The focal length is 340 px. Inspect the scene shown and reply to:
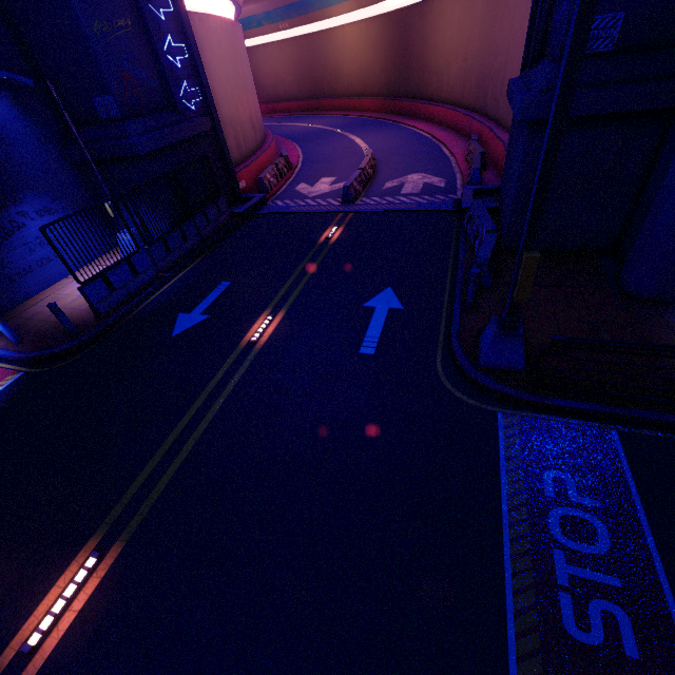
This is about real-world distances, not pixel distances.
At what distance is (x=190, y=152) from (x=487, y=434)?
15335 mm

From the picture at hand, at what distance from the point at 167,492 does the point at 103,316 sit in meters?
7.09

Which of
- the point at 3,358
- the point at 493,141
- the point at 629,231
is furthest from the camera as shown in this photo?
the point at 493,141

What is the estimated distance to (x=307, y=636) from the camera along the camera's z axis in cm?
420

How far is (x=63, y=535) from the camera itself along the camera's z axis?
559 centimetres

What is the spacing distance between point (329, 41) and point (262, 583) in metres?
49.9

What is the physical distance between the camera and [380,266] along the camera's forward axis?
435 inches

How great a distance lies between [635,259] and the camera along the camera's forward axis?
305 inches

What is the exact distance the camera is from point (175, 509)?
5.67m

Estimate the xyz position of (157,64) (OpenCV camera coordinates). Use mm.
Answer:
(-6798, -10306, 12758)

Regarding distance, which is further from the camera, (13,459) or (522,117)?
(522,117)

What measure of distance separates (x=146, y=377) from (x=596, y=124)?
487 inches

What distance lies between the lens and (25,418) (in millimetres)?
7805

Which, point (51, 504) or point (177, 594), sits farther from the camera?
point (51, 504)

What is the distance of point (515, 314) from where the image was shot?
20.7 feet

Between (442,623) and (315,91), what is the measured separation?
52806 millimetres

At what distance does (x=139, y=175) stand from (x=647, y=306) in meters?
16.2

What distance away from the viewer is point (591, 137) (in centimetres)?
809

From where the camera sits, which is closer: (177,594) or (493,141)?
(177,594)

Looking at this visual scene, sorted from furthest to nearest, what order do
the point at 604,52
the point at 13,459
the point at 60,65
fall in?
the point at 60,65, the point at 604,52, the point at 13,459

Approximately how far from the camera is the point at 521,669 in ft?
12.3

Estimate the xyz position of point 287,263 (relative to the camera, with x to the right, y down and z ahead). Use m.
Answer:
(-1.80, -2.67, 12.11)

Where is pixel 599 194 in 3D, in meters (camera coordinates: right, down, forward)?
(6.81, -3.71, 8.77)
